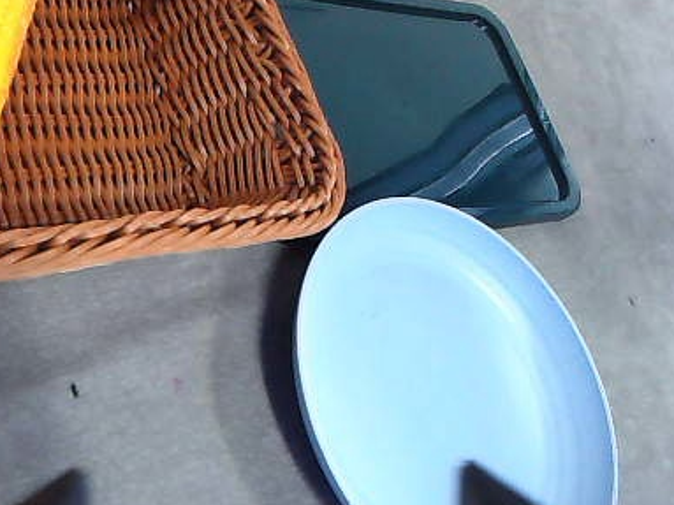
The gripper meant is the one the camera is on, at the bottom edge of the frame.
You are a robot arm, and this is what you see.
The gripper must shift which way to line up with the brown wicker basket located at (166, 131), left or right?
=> left
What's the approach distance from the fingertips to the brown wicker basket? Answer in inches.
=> roughly 9.9 inches
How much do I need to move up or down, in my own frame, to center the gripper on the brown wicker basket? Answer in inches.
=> 0.6 inches up
